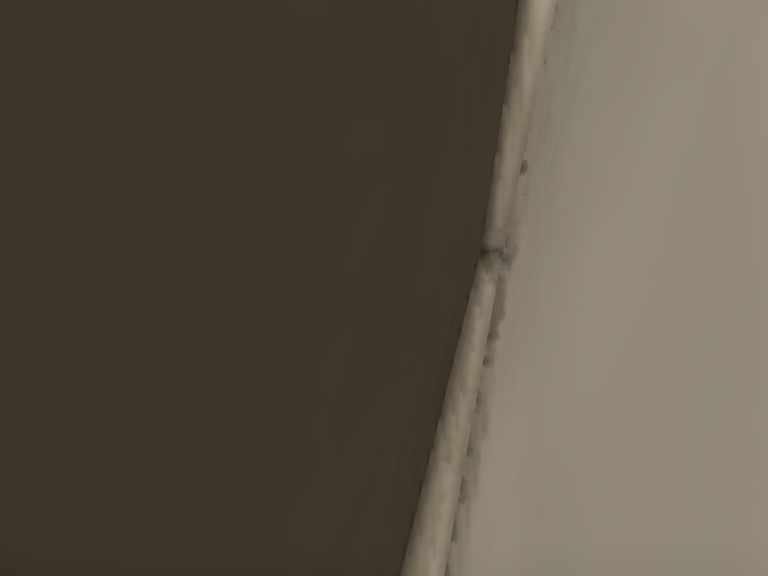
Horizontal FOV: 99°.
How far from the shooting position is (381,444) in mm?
405

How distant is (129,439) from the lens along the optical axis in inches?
3.74

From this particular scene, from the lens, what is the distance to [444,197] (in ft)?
1.621

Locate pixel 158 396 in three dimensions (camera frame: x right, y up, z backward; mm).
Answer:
(-69, -33, -101)

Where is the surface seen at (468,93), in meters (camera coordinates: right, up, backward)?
(0.134, 0.309, -0.522)

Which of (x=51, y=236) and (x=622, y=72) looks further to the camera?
(x=622, y=72)

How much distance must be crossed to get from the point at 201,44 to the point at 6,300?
0.080 m

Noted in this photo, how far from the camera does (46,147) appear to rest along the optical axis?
0.067m

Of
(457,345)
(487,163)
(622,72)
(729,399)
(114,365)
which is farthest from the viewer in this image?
(457,345)

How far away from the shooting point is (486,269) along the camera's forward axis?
5.888 feet

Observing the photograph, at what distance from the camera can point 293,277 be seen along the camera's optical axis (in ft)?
0.518

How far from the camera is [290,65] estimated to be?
12.9cm

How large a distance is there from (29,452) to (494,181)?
1.735 meters

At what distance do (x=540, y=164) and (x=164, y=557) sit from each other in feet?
1.571

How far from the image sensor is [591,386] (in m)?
0.089

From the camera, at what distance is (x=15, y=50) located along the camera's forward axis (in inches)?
2.37

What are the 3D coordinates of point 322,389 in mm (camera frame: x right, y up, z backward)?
(-40, -66, -213)

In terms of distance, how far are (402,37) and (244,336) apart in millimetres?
227

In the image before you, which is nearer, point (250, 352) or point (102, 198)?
point (102, 198)

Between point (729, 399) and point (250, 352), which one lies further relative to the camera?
point (250, 352)

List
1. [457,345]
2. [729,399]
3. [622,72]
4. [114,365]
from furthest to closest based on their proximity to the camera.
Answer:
[457,345]
[622,72]
[114,365]
[729,399]

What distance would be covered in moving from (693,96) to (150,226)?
0.129 meters

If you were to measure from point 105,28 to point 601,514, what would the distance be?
14.9 centimetres
